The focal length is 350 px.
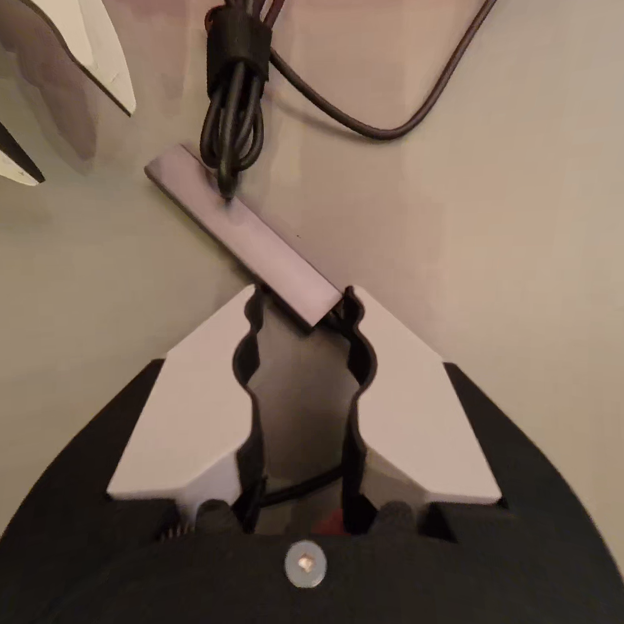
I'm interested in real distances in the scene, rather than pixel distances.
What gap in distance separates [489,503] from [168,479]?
0.190 ft

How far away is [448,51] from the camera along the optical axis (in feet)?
0.601

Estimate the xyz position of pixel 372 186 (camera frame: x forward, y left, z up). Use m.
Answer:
(0.167, -0.028, 0.059)

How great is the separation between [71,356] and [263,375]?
0.274 feet

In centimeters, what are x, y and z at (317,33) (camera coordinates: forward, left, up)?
(18.4, -0.2, 14.2)

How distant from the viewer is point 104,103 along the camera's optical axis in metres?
0.174

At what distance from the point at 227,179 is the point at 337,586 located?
0.449 feet

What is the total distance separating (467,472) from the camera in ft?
0.217

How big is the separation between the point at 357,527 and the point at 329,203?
0.457 ft

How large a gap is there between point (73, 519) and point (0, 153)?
0.434ft

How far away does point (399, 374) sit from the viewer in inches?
3.51

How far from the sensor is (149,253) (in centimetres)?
15.8

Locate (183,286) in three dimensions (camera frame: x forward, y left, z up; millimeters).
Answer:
(155, 58, 11)

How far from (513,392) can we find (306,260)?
0.339 ft

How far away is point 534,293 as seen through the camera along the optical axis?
0.515 ft

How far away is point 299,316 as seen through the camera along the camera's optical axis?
0.471 feet

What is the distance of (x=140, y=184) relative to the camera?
165 mm

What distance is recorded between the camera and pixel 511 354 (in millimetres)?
151
